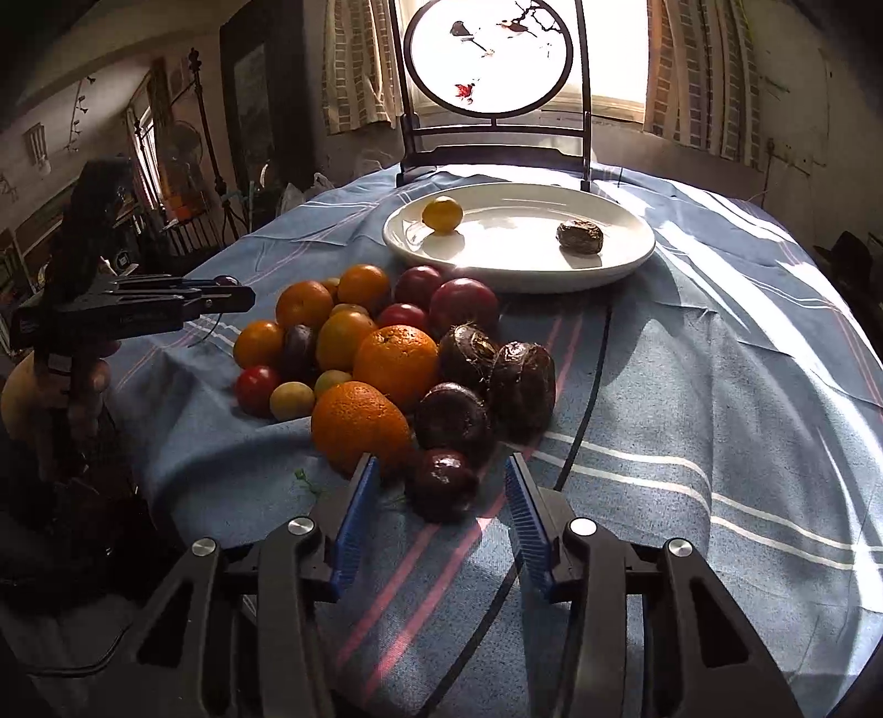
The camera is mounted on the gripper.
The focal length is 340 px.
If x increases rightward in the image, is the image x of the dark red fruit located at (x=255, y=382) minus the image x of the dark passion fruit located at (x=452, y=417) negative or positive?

Negative

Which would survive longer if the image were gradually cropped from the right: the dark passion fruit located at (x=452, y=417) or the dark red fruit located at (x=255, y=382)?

The dark red fruit

